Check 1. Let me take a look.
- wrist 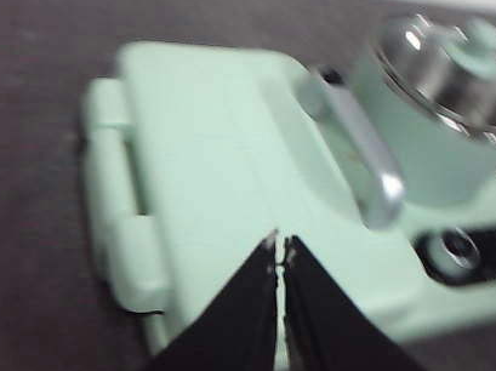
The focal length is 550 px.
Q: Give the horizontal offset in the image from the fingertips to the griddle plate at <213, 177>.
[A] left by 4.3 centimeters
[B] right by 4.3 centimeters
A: [A] left by 4.3 centimeters
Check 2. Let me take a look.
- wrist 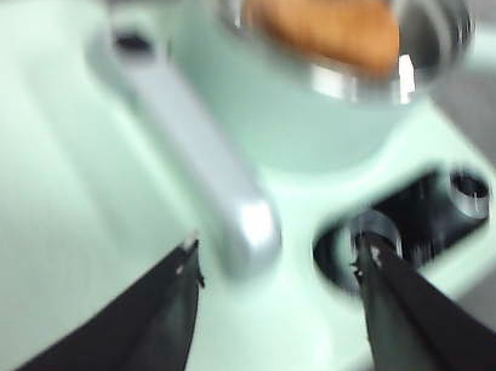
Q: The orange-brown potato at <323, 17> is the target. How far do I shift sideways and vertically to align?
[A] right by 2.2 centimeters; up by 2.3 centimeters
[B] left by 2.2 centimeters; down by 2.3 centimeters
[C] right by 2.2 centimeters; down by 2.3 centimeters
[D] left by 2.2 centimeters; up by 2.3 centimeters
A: [A] right by 2.2 centimeters; up by 2.3 centimeters
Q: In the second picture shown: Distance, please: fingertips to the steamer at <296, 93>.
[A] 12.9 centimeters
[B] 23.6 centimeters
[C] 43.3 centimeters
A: [A] 12.9 centimeters
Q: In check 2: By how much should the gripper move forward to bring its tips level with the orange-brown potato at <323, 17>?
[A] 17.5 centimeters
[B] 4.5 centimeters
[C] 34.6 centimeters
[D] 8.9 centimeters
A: [A] 17.5 centimeters
